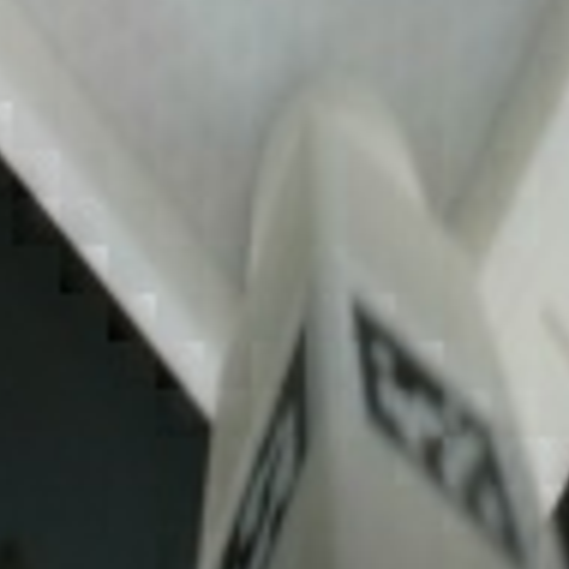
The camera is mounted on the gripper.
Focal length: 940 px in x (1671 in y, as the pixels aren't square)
Q1. From the camera's viewpoint, is the spot at pixel [458, 452] closer in than the spot at pixel [2, 302]?
A1. yes

Q2. distance camera the spot at pixel [566, 440]
(in cm)
A2. It's roughly 17.3 cm from the lens.

Q3. Checking: how far is the spot at pixel [458, 452] from the spot at pixel [194, 50]? (in cm)
A3. About 9.5 cm apart.

Q4. depth from camera for the spot at pixel [98, 74]
(in cm)
A4. The camera is 18.6 cm from the spot at pixel [98, 74].

Q5. If you stretched a string from the spot at pixel [368, 26] straight to the spot at pixel [98, 74], how long would it be? (in cm)
A5. I get 5.3 cm.

